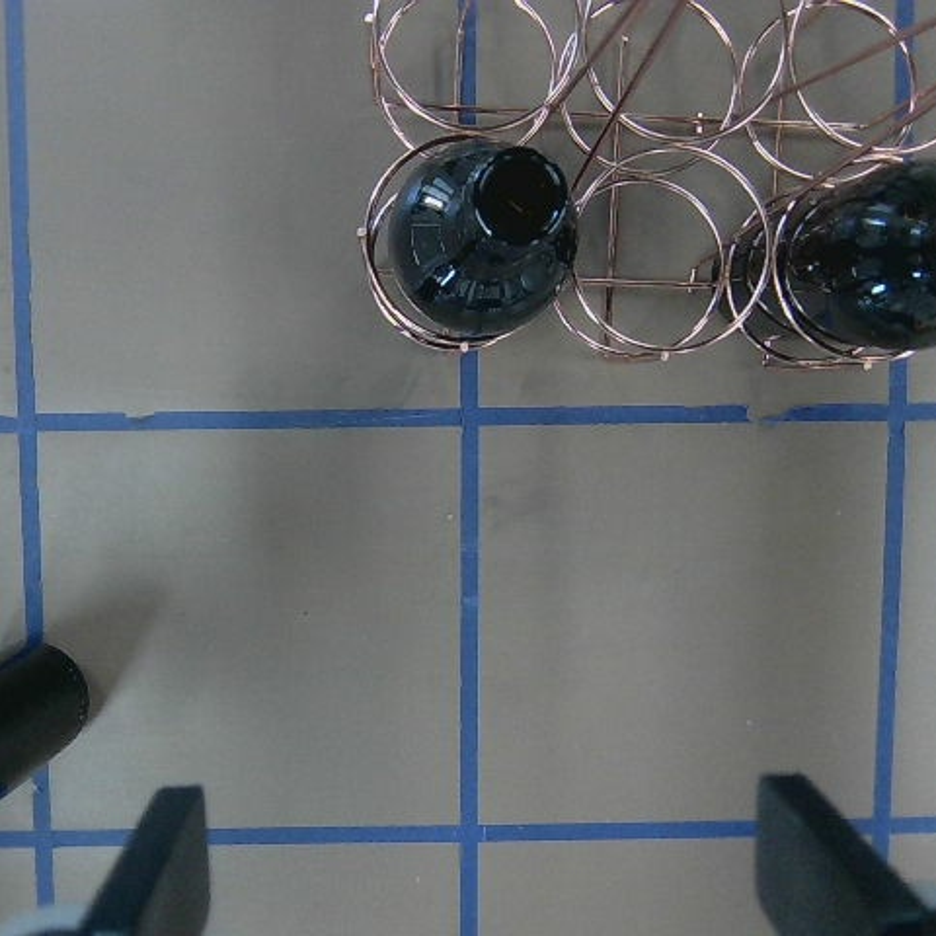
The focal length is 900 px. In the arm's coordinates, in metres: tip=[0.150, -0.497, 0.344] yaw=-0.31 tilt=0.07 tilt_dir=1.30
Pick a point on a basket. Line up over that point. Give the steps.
Basket: pixel (638, 256)
Spot straight below the gripper: (433, 557)
Error right in the image ≈ 0.114 m
Error up in the image ≈ 0.165 m
Image right, in the arm's axes = (cos(yaw), sin(yaw)) = (cos(-0.31), sin(-0.31)) = (0.952, -0.305)
Image up, in the arm's axes = (-sin(yaw), cos(yaw)) = (0.305, 0.952)
Move = error right × image right + error up × image up = 0.114 × (0.952, -0.305) + 0.165 × (0.305, 0.952) = (0.159, 0.122) m
Target = tip + move = (0.150, -0.497) + (0.159, 0.122) = (0.309, -0.375) m
Distance to move = √(0.159² + 0.122²) = 0.200 m
Lined up before the move (within 0.02 m)? 0.200 ≥ 0.02, so no
